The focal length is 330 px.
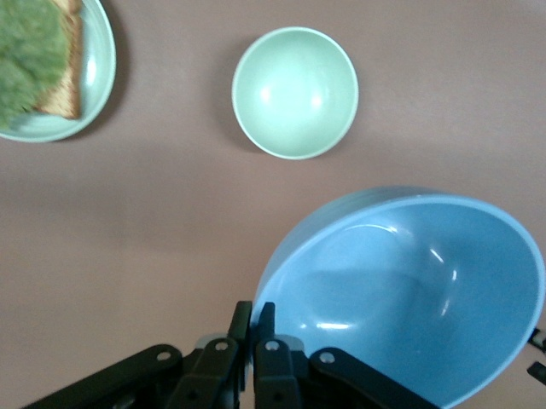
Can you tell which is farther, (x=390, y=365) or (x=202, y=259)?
(x=202, y=259)

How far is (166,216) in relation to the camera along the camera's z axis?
0.432 metres

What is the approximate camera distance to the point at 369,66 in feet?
1.325

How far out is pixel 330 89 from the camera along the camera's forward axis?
38.4 centimetres

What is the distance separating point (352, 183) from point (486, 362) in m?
0.301

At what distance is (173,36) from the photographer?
376 millimetres

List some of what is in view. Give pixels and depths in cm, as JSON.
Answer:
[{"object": "bowl", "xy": [409, 290], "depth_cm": 19.2}]

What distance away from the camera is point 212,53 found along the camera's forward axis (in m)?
0.384

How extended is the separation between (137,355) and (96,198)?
362 mm

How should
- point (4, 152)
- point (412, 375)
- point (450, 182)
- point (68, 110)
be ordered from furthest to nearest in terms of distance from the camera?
point (450, 182) > point (4, 152) > point (68, 110) > point (412, 375)

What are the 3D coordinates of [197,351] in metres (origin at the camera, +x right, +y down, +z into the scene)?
(-0.029, 0.053, 0.122)

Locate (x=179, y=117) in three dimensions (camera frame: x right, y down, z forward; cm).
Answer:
(-11.7, -11.1, 40.0)

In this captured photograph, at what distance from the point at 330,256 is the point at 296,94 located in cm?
26.6

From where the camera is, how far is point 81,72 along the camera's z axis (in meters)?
0.367

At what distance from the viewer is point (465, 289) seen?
17.6 centimetres

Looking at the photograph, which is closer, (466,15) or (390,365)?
(390,365)

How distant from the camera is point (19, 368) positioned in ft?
1.557

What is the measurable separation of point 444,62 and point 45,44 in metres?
0.453
